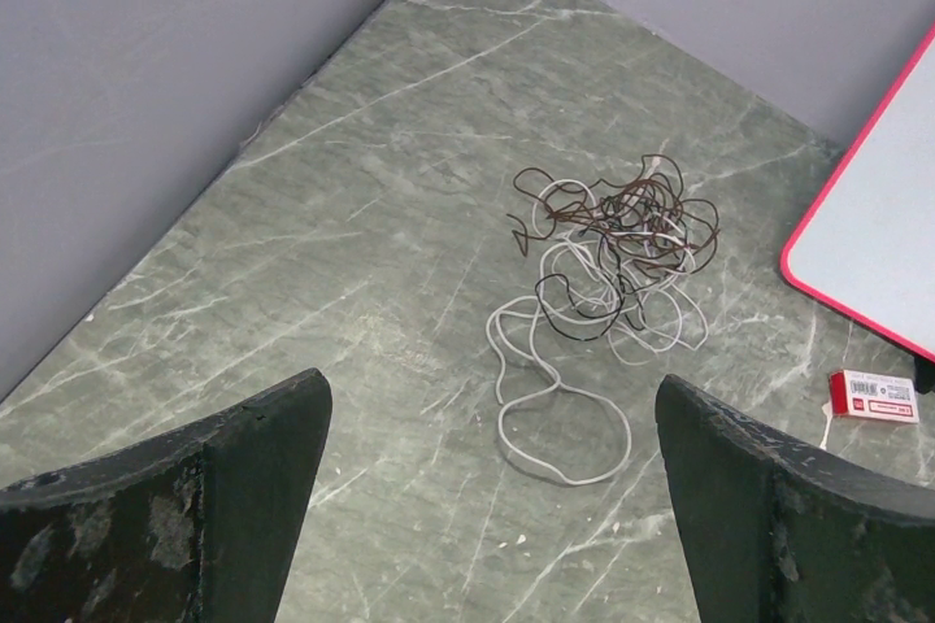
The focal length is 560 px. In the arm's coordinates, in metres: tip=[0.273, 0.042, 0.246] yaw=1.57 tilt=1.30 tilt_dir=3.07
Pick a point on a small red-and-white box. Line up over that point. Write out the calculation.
Small red-and-white box: at (877, 396)
Spot straight below the gripper: (411, 482)
Offset right in the picture ≈ 0.368 m
Offset up in the picture ≈ 0.077 m
Picture right, in the arm's axes = (cos(yaw), sin(yaw)) = (cos(1.57), sin(1.57)) = (0.001, 1.000)
Picture up, in the arm's axes = (-sin(yaw), cos(yaw)) = (-1.000, 0.001)
Move = offset right × picture right + offset up × picture up = 0.368 × (0.001, 1.000) + 0.077 × (-1.000, 0.001) = (-0.077, 0.368) m
New position = tip + move = (0.273, 0.042) + (-0.077, 0.368) = (0.196, 0.410) m
Distance to move = √((-0.077)² + 0.368²) = 0.376 m
Lined up to begin with (within 0.02 m)? 0.376 ≥ 0.02, so no
